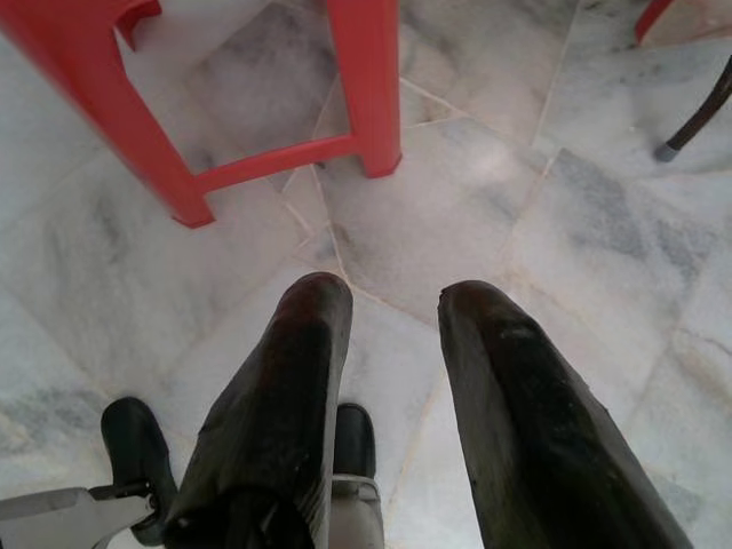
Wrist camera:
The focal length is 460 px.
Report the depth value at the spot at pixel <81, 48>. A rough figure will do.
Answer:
32 centimetres
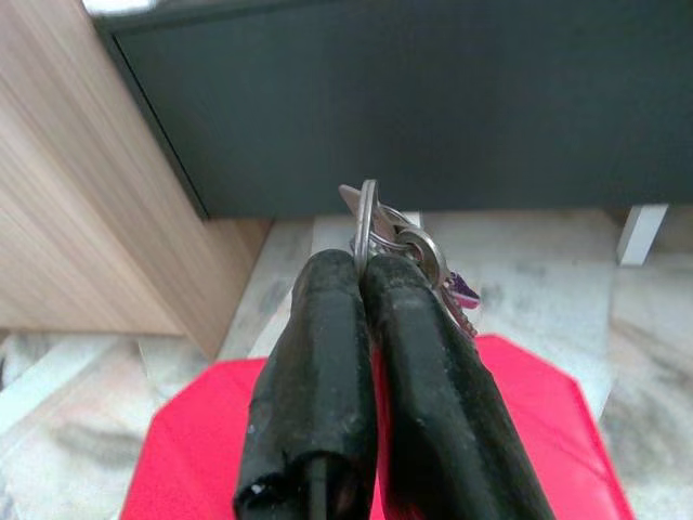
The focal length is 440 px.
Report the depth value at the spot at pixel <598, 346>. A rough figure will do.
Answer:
73 centimetres
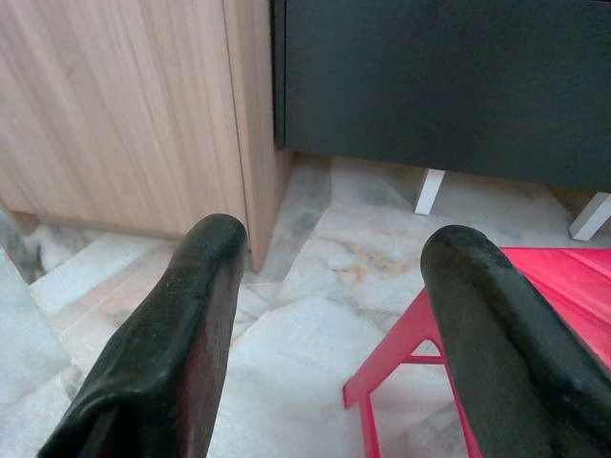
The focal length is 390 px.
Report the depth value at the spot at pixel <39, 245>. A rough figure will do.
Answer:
90 centimetres
